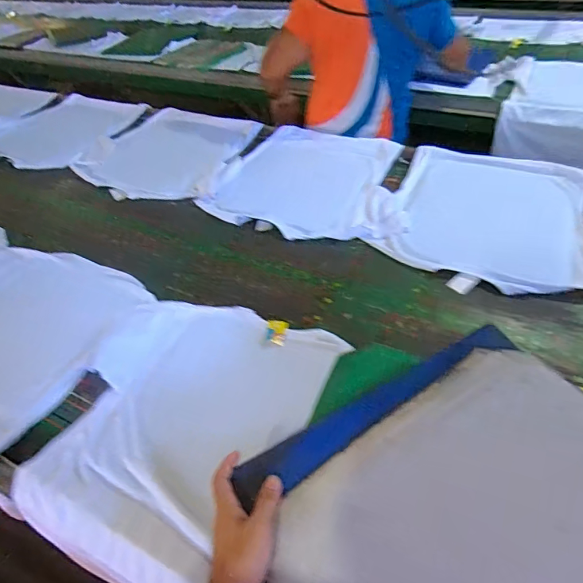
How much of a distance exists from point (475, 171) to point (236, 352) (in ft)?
2.765

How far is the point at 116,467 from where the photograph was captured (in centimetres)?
73.6

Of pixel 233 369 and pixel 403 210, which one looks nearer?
pixel 233 369

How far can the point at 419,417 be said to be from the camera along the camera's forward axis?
20.37 inches

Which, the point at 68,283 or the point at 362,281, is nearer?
the point at 362,281

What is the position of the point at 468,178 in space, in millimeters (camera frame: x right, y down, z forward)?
(484, -310, 1199)

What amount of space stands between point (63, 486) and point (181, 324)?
0.353m

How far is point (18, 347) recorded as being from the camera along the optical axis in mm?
1056

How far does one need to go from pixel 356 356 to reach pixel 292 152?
3.081ft

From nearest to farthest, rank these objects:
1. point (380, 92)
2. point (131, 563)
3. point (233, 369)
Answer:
1. point (131, 563)
2. point (233, 369)
3. point (380, 92)

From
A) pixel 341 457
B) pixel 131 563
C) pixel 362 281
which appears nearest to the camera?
pixel 341 457

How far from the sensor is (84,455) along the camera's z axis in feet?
2.467

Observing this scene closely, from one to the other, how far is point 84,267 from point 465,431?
3.410 feet

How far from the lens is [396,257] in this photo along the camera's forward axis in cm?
106.5

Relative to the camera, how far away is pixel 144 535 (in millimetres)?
661

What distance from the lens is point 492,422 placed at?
0.486 metres

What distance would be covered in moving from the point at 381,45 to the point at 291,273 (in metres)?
0.808

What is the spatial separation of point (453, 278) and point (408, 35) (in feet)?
2.824

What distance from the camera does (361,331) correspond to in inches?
36.10

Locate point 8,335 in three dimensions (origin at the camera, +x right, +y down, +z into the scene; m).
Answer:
(-0.679, 0.105, 1.052)

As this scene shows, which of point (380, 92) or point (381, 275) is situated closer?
point (381, 275)

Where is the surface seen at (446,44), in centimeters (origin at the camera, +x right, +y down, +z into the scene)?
(51.9, -82.9, 147.2)

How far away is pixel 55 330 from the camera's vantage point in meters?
1.107
